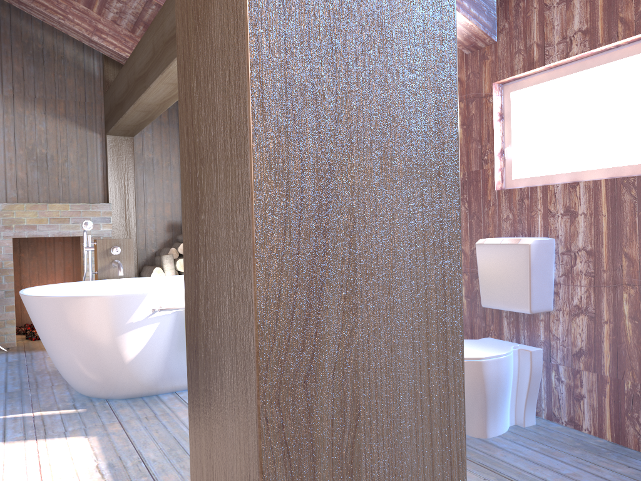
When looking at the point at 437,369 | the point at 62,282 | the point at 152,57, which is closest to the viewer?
the point at 437,369

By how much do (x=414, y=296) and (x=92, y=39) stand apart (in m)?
5.11

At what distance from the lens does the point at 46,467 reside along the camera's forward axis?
236cm

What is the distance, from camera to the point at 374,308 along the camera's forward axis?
1.90ft

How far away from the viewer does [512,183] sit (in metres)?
2.99

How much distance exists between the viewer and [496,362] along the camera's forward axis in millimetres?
2495

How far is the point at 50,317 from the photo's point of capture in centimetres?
309

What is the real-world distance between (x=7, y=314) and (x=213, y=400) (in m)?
5.14

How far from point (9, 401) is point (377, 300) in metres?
3.48

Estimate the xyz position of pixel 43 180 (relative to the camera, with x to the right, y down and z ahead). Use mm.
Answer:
(-2656, -573, 5324)

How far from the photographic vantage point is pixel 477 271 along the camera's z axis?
3.16 m

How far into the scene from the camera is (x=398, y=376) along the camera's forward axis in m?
0.59

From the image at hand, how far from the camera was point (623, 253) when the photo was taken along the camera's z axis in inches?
94.0

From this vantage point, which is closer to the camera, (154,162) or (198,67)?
(198,67)

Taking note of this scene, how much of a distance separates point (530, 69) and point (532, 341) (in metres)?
1.37

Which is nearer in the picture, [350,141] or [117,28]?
[350,141]

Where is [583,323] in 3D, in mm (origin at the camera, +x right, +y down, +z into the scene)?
(1216, 384, 2570)

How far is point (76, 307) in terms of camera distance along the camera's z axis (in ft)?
9.95

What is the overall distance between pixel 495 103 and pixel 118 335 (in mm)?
2447

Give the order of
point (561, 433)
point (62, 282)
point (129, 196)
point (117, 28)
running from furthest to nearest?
point (62, 282) > point (129, 196) > point (117, 28) > point (561, 433)

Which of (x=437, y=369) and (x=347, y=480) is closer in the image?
(x=347, y=480)

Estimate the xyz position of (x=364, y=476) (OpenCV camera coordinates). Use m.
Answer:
(0.04, 0.24, 0.57)

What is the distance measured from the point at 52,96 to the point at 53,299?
3098 mm
